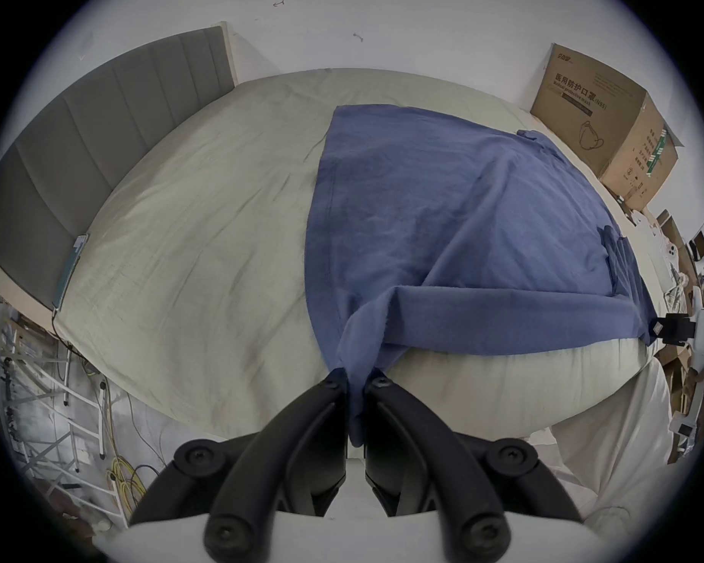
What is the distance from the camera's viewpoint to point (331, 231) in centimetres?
18.8

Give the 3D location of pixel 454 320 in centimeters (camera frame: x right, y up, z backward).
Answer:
(7.5, -2.8, -14.4)

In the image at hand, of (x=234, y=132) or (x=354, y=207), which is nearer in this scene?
(x=354, y=207)

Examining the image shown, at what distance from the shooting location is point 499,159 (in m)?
0.27

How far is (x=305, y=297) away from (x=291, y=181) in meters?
0.14

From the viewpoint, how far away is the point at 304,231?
188mm

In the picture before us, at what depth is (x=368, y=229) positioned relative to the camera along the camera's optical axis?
0.19 metres

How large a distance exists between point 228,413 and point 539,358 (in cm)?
27.1

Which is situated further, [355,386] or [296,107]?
[296,107]

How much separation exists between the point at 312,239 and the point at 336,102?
37.6 cm

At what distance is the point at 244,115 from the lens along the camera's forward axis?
1.142 ft

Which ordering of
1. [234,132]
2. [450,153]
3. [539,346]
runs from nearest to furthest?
[539,346]
[450,153]
[234,132]

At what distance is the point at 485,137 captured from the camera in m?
0.30

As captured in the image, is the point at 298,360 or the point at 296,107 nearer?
the point at 298,360

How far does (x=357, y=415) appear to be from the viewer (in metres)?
0.09

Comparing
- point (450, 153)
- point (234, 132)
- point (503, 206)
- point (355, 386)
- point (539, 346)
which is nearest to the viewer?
point (355, 386)

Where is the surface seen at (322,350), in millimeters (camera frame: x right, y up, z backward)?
(-21, -49, -146)

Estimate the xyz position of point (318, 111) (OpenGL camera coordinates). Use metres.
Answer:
(-0.065, 0.325, -0.326)

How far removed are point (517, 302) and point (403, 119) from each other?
0.35m

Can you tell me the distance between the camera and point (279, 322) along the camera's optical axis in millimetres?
156

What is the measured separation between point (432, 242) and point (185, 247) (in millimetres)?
247

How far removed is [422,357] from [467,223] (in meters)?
0.14

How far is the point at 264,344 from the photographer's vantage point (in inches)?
5.90
